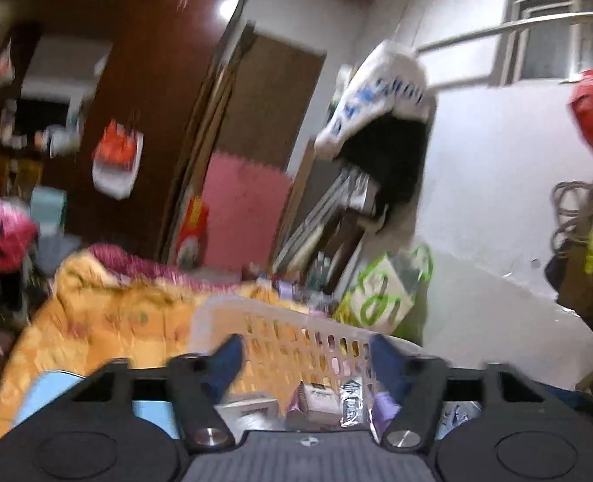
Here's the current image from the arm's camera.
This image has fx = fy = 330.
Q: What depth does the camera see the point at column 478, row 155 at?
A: Depth: 1025 mm.
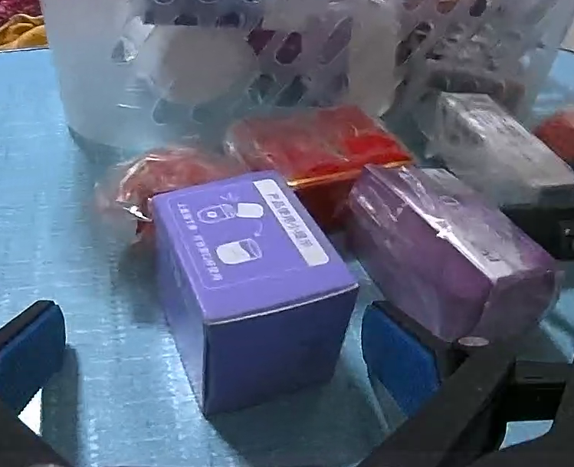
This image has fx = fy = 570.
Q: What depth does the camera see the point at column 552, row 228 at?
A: Depth: 161 mm.
